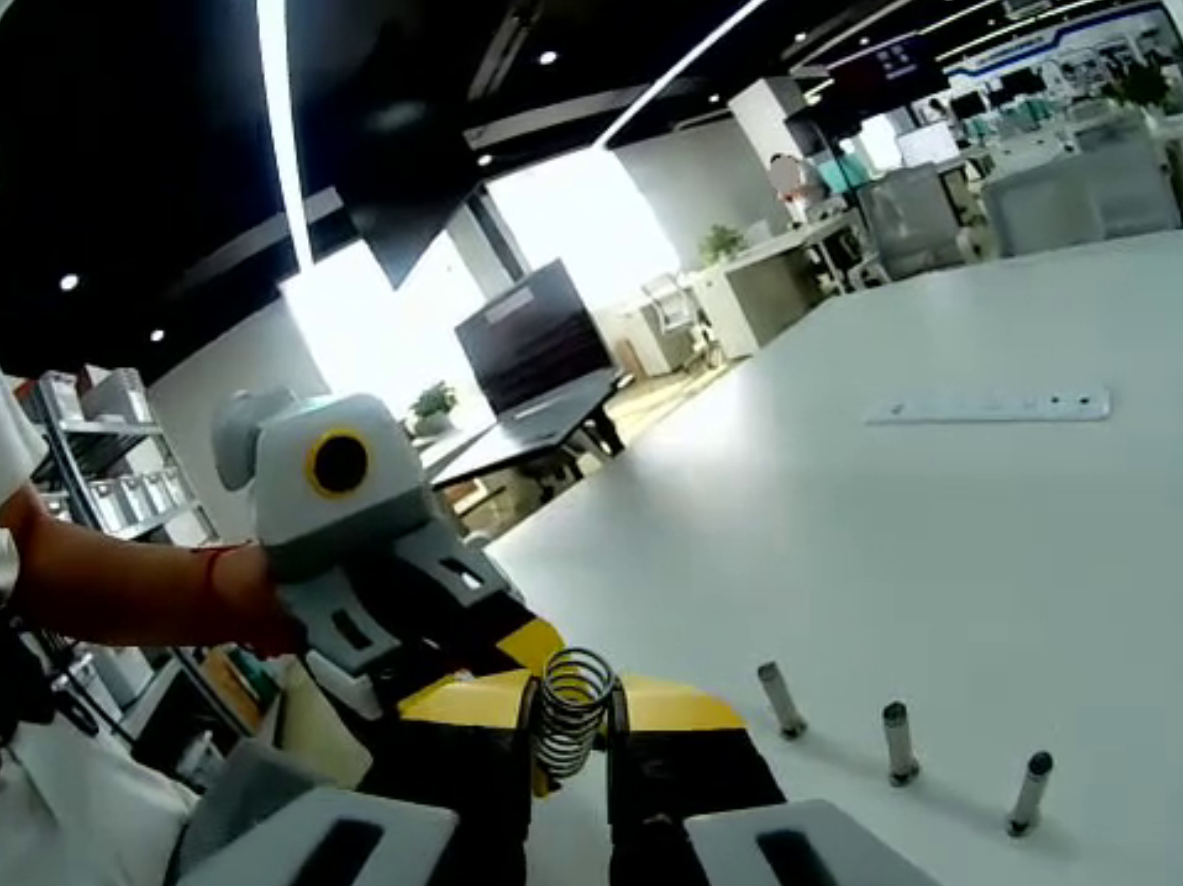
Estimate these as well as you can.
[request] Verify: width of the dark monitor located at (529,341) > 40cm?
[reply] no
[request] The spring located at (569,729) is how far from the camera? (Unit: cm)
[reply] 10.0cm from the camera.
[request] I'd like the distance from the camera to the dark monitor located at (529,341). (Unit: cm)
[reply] Somewhere near 103.7cm.
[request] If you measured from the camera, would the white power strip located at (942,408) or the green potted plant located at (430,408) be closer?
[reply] That would be the white power strip.
